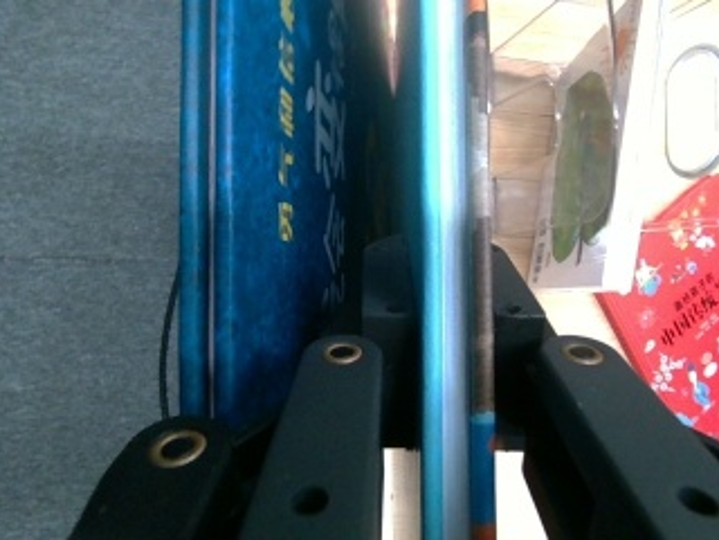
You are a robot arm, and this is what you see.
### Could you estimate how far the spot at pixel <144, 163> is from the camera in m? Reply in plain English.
It's about 0.920 m away.

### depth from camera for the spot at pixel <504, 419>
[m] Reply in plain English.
It's about 0.080 m away.

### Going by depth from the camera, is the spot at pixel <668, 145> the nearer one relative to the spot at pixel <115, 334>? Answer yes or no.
yes

